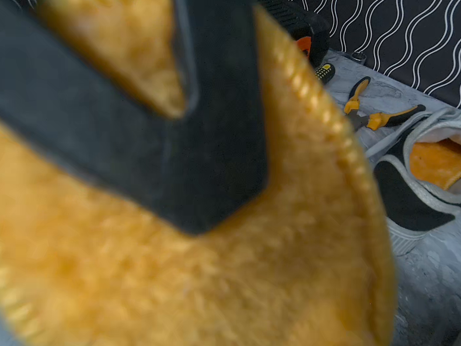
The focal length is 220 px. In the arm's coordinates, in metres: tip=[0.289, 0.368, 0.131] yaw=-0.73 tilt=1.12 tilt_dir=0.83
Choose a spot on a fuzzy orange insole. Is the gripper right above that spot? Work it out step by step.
Fuzzy orange insole: pixel (441, 162)
Spot straight below the gripper: (245, 342)
Offset right in the picture ≈ 0.208 m
Offset up in the picture ≈ 0.147 m
Picture right, in the arm's axes = (cos(yaw), sin(yaw)) = (cos(-0.73), sin(-0.73)) = (0.745, -0.667)
Picture up, in the arm's axes = (-sin(yaw), cos(yaw)) = (0.667, 0.745)
Move = offset right × picture right + offset up × picture up = 0.208 × (0.745, -0.667) + 0.147 × (0.667, 0.745) = (0.253, -0.029) m
Target = tip + move = (0.289, 0.368) + (0.253, -0.029) = (0.542, 0.339) m
Distance to move = √(0.253² + (-0.029)²) = 0.255 m
Lined up (within 0.02 m)? 0.255 ≥ 0.02, so no
